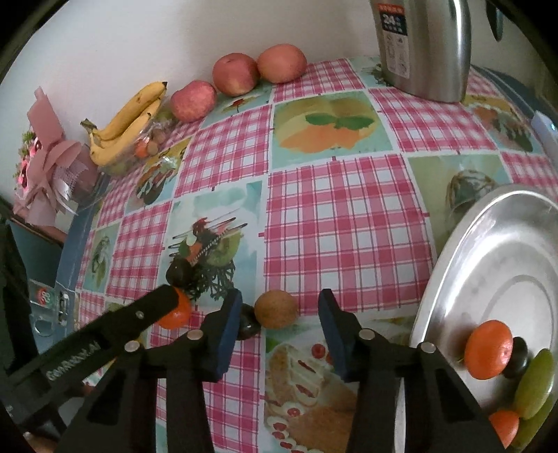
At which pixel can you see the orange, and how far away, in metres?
(175, 312), 0.144 metres

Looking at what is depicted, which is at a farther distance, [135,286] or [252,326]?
[135,286]

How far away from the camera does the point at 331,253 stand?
143 mm

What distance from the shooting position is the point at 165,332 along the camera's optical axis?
166mm

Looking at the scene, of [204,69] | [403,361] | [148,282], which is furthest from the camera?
[204,69]

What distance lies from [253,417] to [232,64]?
0.414m

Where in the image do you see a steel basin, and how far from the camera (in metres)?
[453, 258], 0.085 metres

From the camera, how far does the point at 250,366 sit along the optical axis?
13.1cm

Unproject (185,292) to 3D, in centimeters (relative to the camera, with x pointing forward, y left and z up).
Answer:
(17.4, 8.3, -4.7)

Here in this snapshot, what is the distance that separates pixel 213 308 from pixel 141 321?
0.065 m

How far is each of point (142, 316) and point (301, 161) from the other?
173 mm

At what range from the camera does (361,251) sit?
0.136 meters

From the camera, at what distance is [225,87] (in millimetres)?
264

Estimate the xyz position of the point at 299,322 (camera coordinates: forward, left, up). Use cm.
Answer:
(13.3, -1.4, -5.4)

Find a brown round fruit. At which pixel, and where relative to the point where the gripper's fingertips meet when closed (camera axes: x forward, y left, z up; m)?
(275, 309), offset (-0.009, 0.003, -0.005)

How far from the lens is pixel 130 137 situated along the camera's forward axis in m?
0.265

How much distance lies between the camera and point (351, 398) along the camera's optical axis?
10.1cm

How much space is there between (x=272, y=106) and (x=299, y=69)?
8.4 cm

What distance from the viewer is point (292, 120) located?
0.680 ft

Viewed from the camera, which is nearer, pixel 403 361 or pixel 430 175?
pixel 403 361
